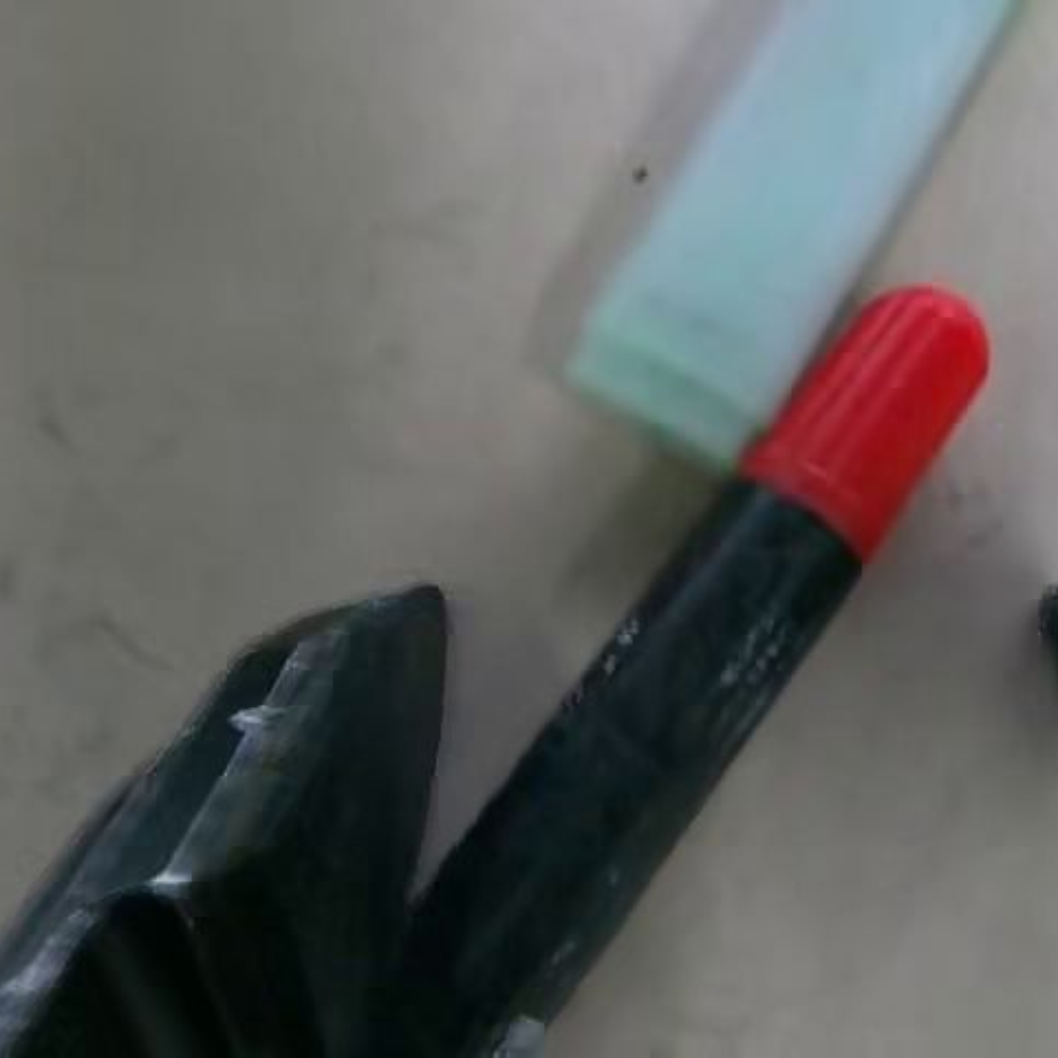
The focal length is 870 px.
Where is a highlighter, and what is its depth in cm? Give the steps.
Position in the image: (796, 210)
Opposite edges: (699, 137), (874, 244)
Span in the image = √((874 - 699)² + (244 - 137)²) = 205 px
Real span ≈ 2.4 cm
Distance from the camera = focal length × real span / span in the image = 870 × 2.4 / 205 = 10.2 cm
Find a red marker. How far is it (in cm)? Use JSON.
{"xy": [715, 640], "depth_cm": 8.7}
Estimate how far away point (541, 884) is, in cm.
8.0
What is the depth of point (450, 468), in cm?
10.0
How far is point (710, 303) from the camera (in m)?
0.094
